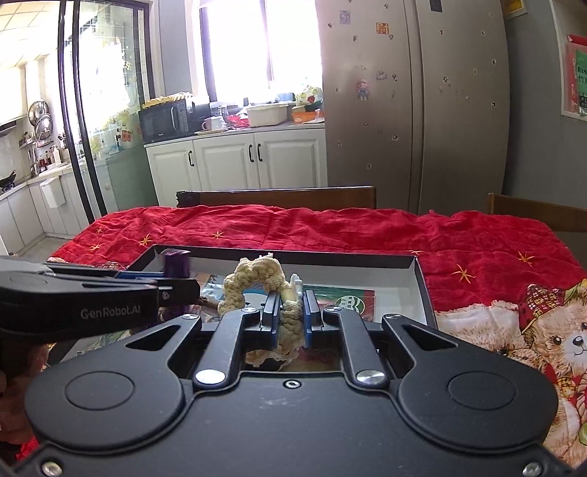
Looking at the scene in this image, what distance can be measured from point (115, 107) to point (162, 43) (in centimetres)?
71.4

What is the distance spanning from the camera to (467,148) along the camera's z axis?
102.9 cm

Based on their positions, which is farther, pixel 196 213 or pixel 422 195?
pixel 422 195

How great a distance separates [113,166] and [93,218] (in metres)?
0.47

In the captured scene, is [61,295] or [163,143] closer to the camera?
[61,295]

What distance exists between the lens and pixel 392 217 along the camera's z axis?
0.41m

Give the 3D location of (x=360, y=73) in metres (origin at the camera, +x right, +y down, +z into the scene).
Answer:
(0.292, -0.671, 1.004)

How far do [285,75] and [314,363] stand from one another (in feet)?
6.71

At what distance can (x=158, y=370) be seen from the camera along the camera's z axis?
0.05 m

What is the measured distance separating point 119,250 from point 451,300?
0.49m

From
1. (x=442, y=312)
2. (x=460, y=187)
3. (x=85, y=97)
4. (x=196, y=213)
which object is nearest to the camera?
(x=442, y=312)

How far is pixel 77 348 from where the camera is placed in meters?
0.19

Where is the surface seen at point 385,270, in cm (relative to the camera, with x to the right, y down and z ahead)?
(9.6, 4.2, 26.9)

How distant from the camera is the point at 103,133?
1566 millimetres

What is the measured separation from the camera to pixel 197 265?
12.54 inches

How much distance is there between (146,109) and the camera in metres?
1.67

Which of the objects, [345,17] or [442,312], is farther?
[345,17]

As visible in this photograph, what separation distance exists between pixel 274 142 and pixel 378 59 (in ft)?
2.69

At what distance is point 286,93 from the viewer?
1.74 meters

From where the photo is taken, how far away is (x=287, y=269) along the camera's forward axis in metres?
0.29

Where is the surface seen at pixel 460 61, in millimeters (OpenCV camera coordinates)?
(745, -743, 858)

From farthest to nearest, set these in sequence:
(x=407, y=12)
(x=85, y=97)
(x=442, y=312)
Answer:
(x=85, y=97)
(x=407, y=12)
(x=442, y=312)

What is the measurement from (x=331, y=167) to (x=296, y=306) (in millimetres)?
1174
